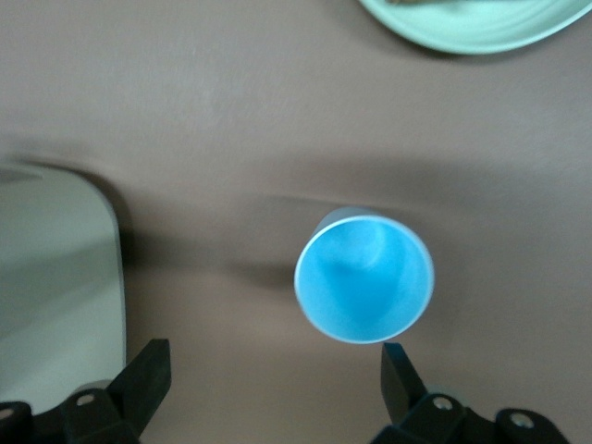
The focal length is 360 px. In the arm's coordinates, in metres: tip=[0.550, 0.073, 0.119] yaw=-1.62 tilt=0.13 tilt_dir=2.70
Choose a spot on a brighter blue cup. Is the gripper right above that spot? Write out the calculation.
Brighter blue cup: pixel (364, 268)
Where the gripper would land: (294, 269)
Offset right in the image ≈ 0.056 m
Offset up in the image ≈ 0.001 m
Image right, in the arm's axes = (cos(yaw), sin(yaw)) = (cos(-1.62), sin(-1.62)) = (-0.049, -0.999)
Image up, in the arm's axes = (-sin(yaw), cos(yaw)) = (0.999, -0.049)
Move = offset right · image right + offset up · image up = 0.056 · (-0.049, -0.999) + 0.001 · (0.999, -0.049) = (-0.002, -0.056) m
New position = tip + move = (0.550, 0.073) + (-0.002, -0.056) = (0.548, 0.017) m
Distance to move = √((-0.002)² + (-0.056)²) = 0.056 m
Lined up (within 0.02 m)? 0.056 ≥ 0.02, so no
